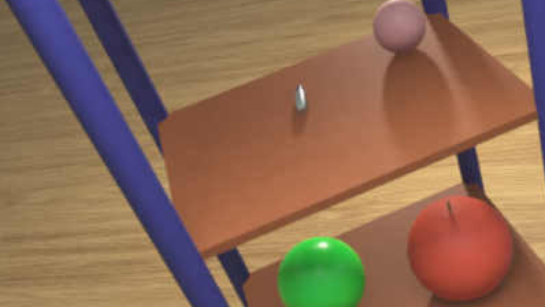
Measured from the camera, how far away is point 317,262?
55.6 centimetres

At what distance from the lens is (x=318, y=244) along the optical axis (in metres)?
0.569

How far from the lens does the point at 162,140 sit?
558 millimetres

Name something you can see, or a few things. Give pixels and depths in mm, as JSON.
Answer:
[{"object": "ball", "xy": [321, 280], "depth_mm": 550}]

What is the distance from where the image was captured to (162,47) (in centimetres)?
175.4

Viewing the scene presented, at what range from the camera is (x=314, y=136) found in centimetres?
49.2

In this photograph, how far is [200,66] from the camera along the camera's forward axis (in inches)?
62.79
